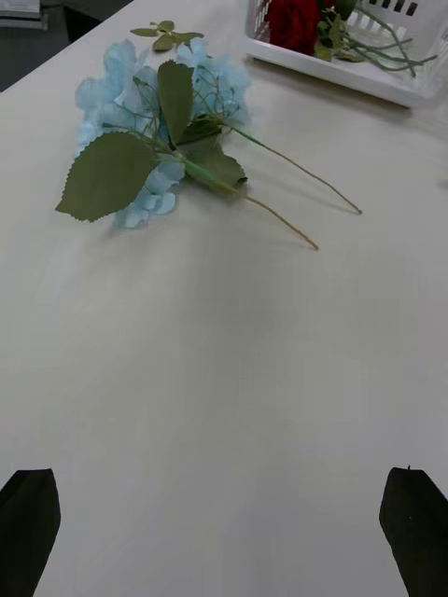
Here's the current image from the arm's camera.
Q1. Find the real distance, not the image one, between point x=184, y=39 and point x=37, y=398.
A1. 0.637 metres

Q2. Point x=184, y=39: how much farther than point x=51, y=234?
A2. 0.256 metres

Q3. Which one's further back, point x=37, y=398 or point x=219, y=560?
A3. point x=37, y=398

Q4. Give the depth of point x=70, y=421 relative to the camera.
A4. 0.283 metres

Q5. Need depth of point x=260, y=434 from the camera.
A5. 0.298 metres

